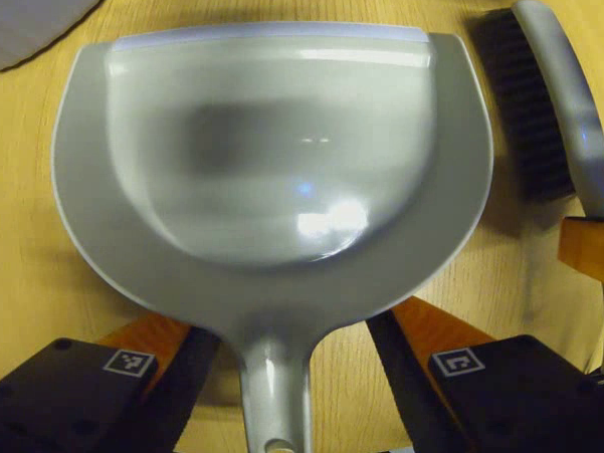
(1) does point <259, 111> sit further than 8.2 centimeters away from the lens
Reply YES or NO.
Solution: YES
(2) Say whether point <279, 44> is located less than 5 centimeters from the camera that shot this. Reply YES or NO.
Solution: NO
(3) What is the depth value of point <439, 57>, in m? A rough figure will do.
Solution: roughly 0.14 meters
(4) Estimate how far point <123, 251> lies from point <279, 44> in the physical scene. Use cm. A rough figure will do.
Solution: roughly 13 centimeters
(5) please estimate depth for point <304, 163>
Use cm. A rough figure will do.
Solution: roughly 15 centimeters
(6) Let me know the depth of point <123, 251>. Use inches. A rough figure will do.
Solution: roughly 5 inches
